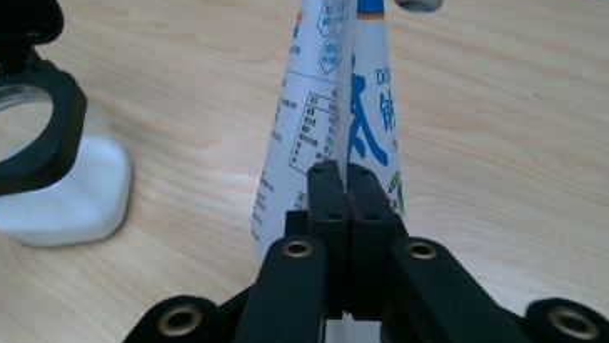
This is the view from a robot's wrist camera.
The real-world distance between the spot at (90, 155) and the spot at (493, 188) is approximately 27.2 centimeters.
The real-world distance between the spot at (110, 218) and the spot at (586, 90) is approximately 37.2 centimeters.
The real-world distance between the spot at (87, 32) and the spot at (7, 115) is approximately 18.5 centimeters.
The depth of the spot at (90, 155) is 24.1 centimeters.
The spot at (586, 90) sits 29.4 centimeters from the camera.
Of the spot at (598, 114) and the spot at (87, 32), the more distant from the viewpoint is the spot at (87, 32).
